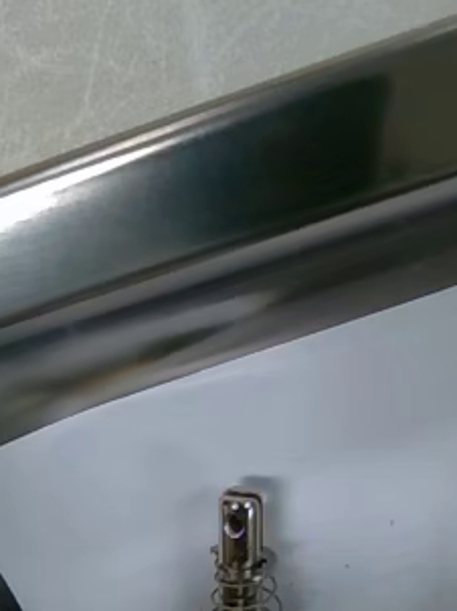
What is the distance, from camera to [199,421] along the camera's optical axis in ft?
0.345

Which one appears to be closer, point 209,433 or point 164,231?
point 164,231

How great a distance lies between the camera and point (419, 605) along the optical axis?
10.9 centimetres

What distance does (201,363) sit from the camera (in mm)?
103

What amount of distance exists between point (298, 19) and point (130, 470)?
0.060m

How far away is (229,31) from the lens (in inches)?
3.79

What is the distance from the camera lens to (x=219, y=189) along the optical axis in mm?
71

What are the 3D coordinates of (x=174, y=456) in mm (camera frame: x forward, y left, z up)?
(106, 7, -20)

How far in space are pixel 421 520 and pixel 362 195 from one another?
2.19 inches

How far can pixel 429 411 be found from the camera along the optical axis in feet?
0.340

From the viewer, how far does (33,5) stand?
9.7 centimetres

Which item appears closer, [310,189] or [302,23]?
[310,189]

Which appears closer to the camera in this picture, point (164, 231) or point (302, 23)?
point (164, 231)

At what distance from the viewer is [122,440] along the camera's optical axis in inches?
4.17

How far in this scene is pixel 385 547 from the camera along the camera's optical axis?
0.353 ft

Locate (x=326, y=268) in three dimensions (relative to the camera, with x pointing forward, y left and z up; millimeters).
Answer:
(95, -12, 4)

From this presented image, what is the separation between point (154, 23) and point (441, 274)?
0.148 ft

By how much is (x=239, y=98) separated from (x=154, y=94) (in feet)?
0.101

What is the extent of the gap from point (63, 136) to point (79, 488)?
0.046m

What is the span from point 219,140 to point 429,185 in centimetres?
1.9

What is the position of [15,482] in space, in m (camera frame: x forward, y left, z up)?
(0.107, 0.029, -0.024)
